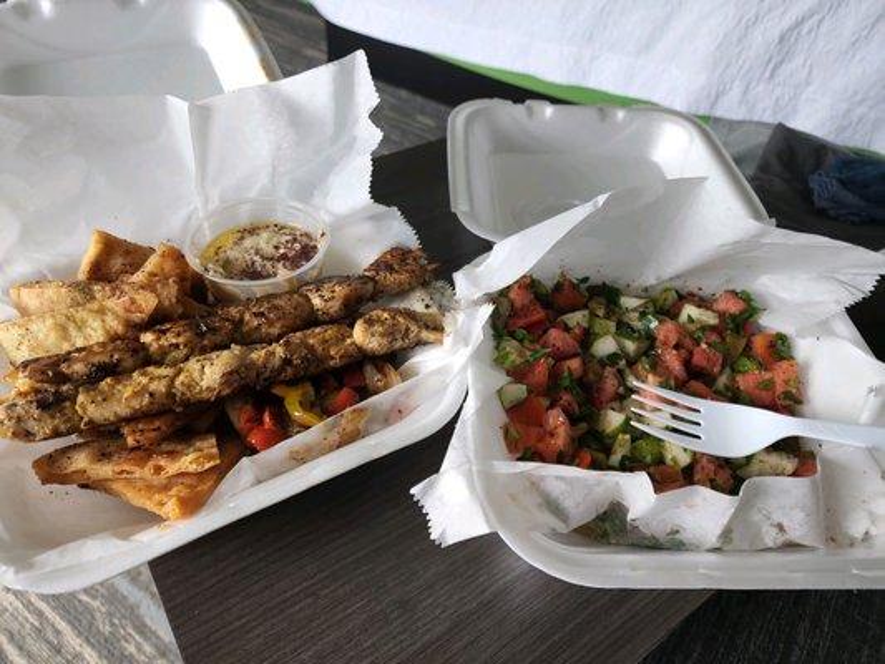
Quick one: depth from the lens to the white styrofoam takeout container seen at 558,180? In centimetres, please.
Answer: 58.7 cm
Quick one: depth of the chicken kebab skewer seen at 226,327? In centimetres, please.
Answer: 45.4 cm
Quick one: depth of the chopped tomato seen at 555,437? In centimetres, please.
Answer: 42.2 cm
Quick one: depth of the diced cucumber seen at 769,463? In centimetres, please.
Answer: 42.5 cm
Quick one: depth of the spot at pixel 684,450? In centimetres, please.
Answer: 42.5 cm
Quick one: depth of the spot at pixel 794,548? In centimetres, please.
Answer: 40.0 cm
